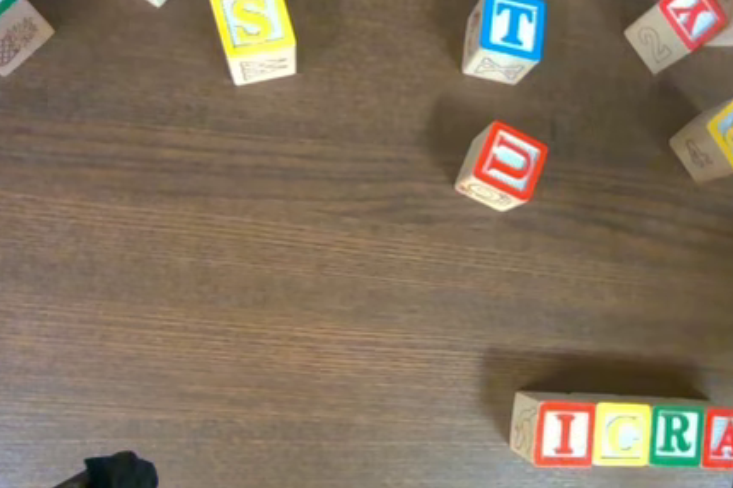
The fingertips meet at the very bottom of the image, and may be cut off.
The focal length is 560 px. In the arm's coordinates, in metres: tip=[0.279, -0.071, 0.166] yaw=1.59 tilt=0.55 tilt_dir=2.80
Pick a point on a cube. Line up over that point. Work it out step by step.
Cube: pixel (248, 4)
Spot straight below the gripper: (347, 374)
Offset right in the image ≈ -0.048 m
Offset up in the image ≈ 0.159 m
Image right, in the arm's axes = (cos(yaw), sin(yaw)) = (cos(1.59), sin(1.59)) = (-0.019, 1.000)
Image up, in the arm's axes = (-sin(yaw), cos(yaw)) = (-1.000, -0.019)
Move = offset right × image right + offset up × image up = -0.048 × (-0.019, 1.000) + 0.159 × (-1.000, -0.019) = (-0.158, -0.051) m
New position = tip + move = (0.279, -0.071) + (-0.158, -0.051) = (0.121, -0.122) m
Length of the move = √((-0.158)² + (-0.051)²) = 0.166 m
Lined up before moving (within 0.02 m)? 0.166 ≥ 0.02, so no
